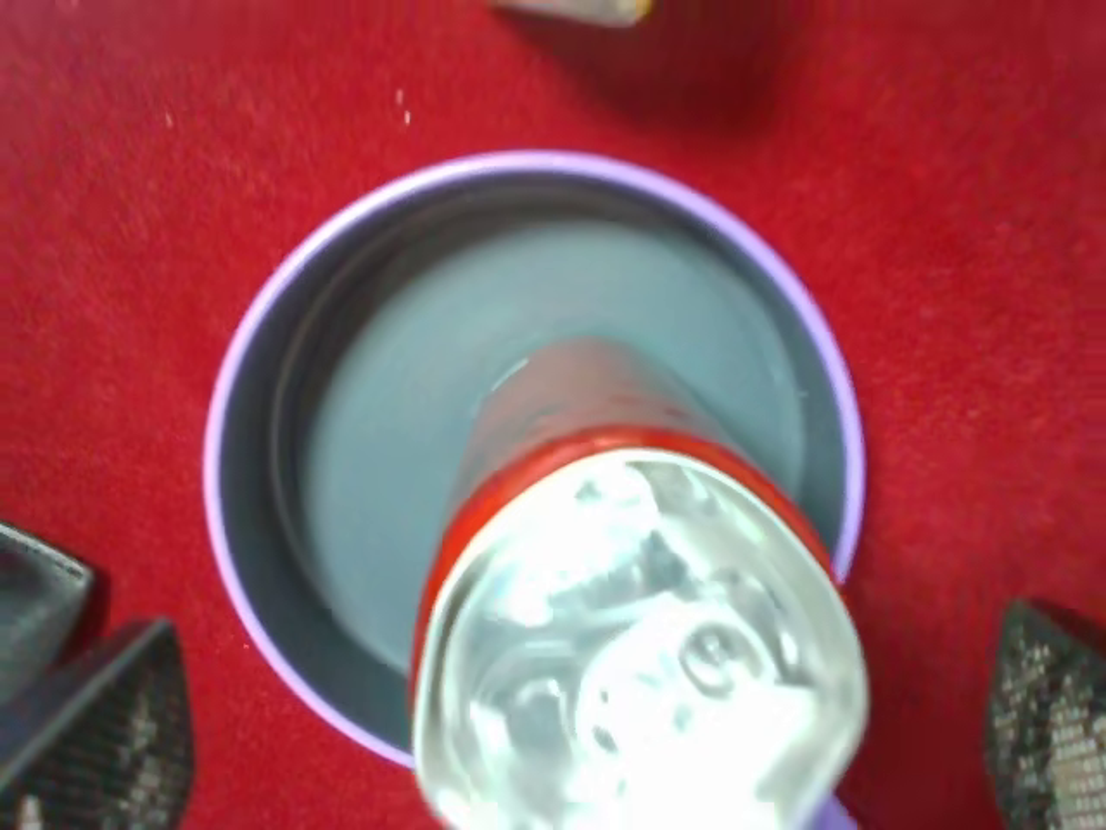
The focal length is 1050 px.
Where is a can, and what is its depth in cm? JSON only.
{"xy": [640, 656], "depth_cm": 11.7}
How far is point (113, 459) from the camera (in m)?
0.268
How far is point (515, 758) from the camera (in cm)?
11.9
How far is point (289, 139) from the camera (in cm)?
25.2
